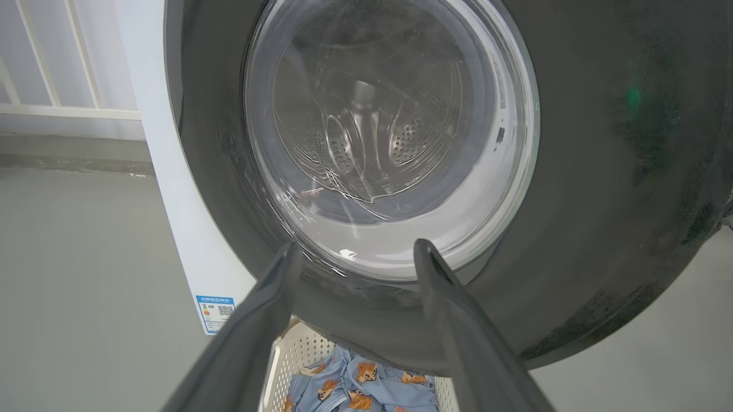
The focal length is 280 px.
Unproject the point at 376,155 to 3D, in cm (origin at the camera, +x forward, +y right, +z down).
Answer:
(43.5, 1.6, -6.9)

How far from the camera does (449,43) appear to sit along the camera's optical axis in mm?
347

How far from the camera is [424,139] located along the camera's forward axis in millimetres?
422

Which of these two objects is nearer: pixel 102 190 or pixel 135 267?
pixel 135 267

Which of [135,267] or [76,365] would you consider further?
[135,267]

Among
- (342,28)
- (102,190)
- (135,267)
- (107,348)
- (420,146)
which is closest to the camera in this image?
(342,28)

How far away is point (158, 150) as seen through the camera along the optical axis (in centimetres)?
37.2

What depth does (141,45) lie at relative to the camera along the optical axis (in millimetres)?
311

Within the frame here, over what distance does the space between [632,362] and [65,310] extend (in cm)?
129.4

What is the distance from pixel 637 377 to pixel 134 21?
1086mm

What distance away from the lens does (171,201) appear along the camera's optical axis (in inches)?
16.20

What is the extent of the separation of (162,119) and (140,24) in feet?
0.35

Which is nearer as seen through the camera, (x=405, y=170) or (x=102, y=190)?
(x=405, y=170)

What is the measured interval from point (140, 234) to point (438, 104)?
0.93 m

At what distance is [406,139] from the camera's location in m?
0.42

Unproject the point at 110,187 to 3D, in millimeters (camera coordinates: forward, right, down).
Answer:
(1051, -989, -51)

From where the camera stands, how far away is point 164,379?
0.49 metres

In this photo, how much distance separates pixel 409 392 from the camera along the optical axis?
44.9 centimetres

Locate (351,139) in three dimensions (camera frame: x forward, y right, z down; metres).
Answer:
(0.423, -0.021, -0.091)

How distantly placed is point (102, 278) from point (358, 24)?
0.83m

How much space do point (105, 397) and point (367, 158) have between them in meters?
0.60

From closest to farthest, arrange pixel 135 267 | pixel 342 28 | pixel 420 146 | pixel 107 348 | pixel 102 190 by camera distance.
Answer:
1. pixel 342 28
2. pixel 420 146
3. pixel 107 348
4. pixel 135 267
5. pixel 102 190

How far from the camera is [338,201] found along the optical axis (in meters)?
0.45
